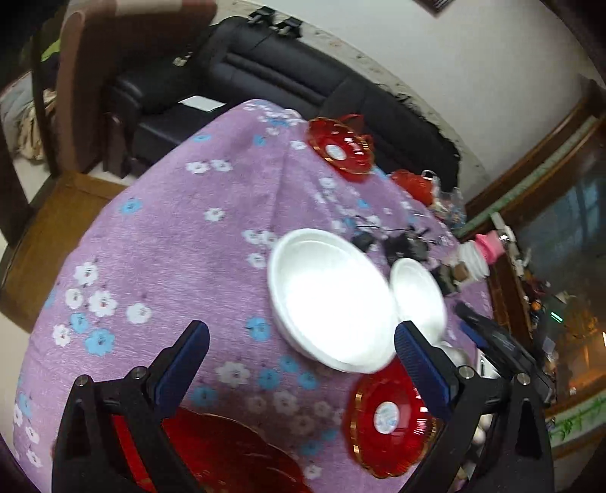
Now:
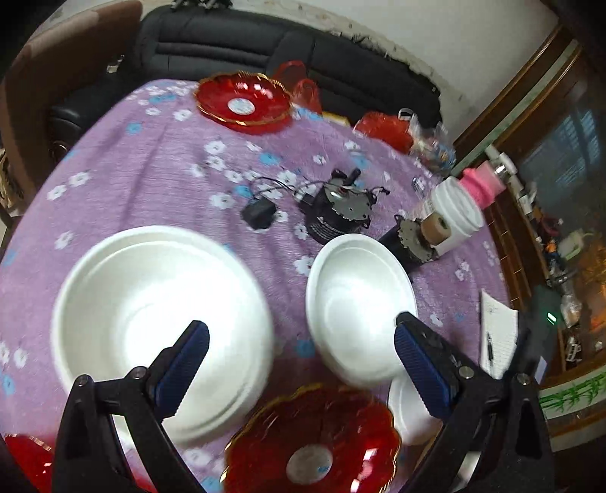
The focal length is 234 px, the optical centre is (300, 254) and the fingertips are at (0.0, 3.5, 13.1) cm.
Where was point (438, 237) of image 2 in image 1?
[463, 276]
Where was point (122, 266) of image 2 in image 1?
[301, 253]
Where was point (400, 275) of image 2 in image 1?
[437, 295]
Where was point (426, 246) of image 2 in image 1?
[453, 282]
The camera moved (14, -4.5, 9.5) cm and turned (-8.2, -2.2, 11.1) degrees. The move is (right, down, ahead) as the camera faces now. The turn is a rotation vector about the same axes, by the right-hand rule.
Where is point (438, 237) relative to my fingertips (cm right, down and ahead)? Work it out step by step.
In image 1: (463, 276)
Lens distortion: too large to triangulate
Depth by eye ≈ 21.9 cm
Right of the camera ≈ 14.8 cm
Down from the camera ≈ -1.9 cm
From the fingertips = (right, down, depth) - fingertips = (14.8, -1.9, 21.9) - (0.0, 3.5, 13.1) = (14.8, -5.4, 8.8) cm
If I closed now, would that point be between the fingertips? no
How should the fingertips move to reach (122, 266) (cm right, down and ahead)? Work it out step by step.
In image 1: (301, 253)
Lens distortion: too large to triangulate
Depth by eye ≈ 13.6 cm
Right of the camera ≈ -13.2 cm
Down from the camera ≈ 0.9 cm
From the fingertips = (right, down, depth) - fingertips = (-13.2, 0.9, 13.6) - (0.0, 3.5, 13.1) = (-13.2, -2.6, 0.5) cm
If I closed now, would that point be between the fingertips? no
